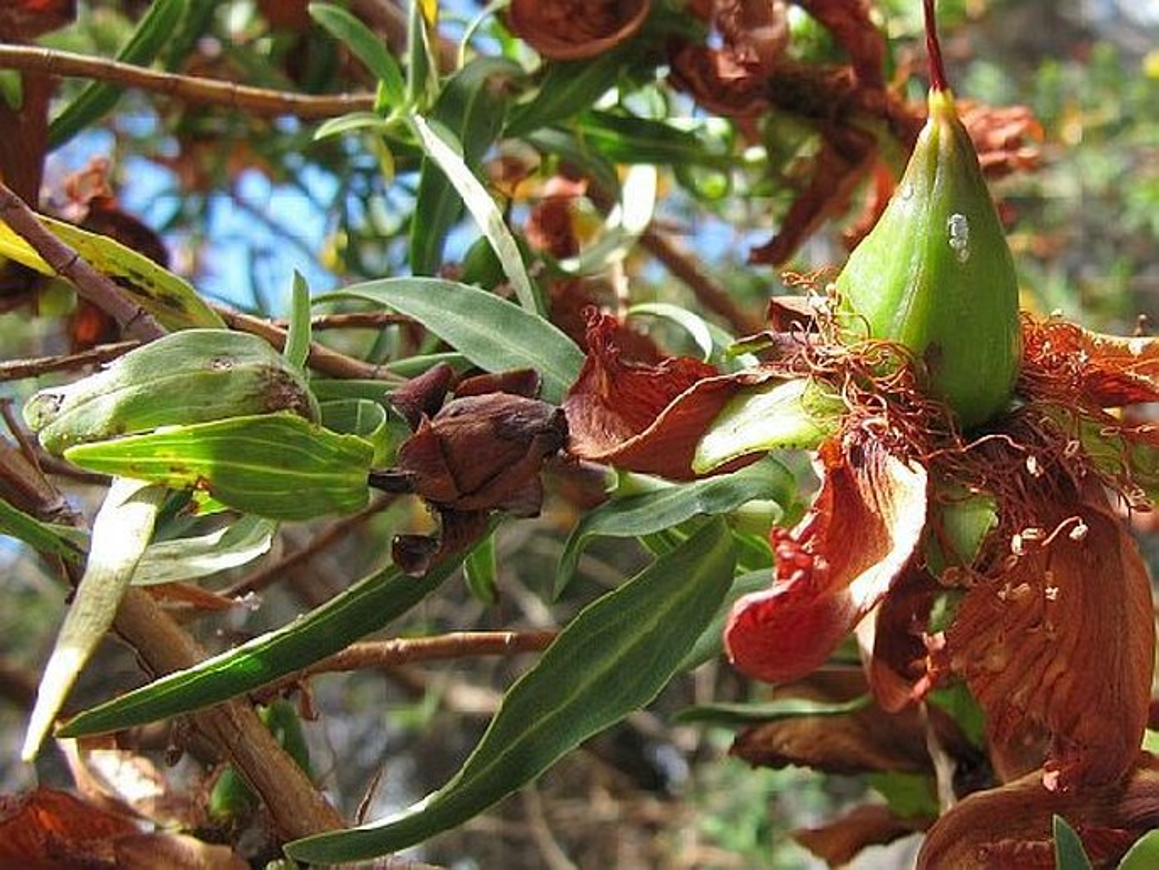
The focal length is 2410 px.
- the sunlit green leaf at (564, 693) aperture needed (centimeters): 0.5
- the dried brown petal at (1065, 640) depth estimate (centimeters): 13.0
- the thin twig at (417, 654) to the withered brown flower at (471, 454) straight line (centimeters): 1.9
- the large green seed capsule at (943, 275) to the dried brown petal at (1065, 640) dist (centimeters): 2.1
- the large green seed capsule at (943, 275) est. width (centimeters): 0.9
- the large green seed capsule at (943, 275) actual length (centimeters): 1.8
